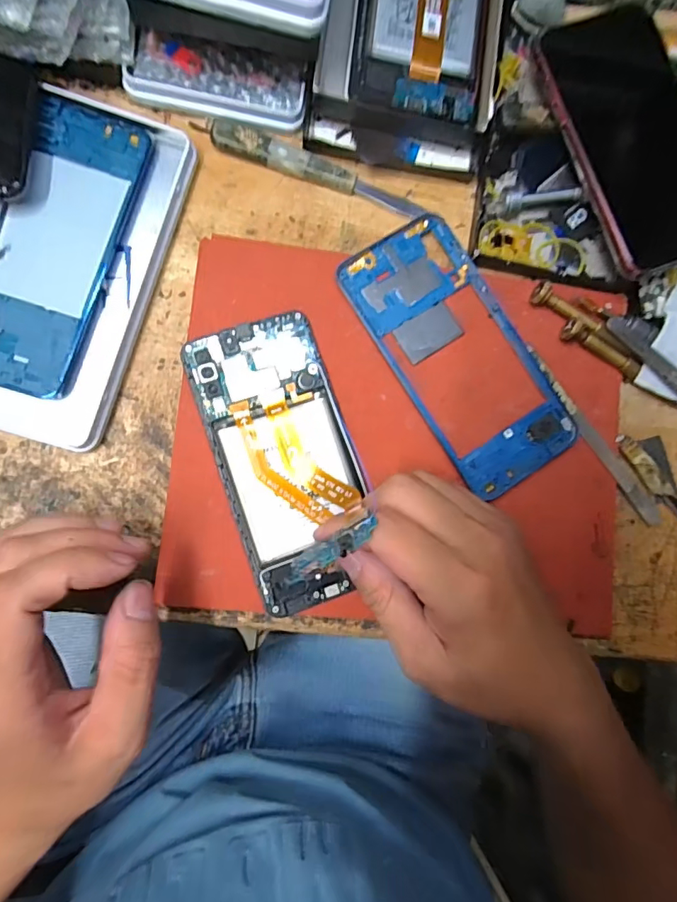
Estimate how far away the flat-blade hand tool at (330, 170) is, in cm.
28.9
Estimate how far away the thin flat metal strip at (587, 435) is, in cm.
29.6
